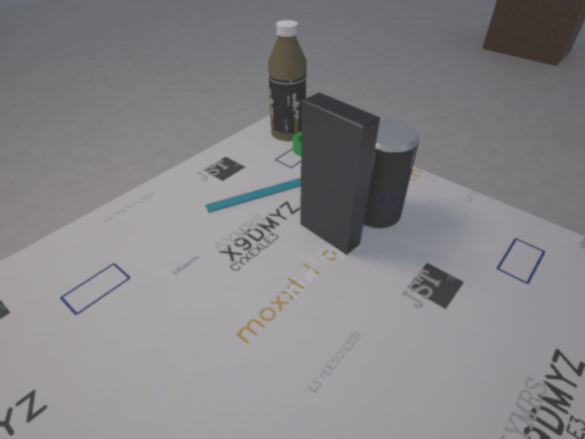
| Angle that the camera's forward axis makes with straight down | 48 deg |
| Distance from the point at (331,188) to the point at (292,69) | 9.5 in |
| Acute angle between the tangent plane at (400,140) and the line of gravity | 90 deg |
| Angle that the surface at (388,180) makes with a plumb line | 0 deg |
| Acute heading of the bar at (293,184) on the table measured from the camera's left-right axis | 25 deg |
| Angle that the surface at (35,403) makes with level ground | 0 deg |
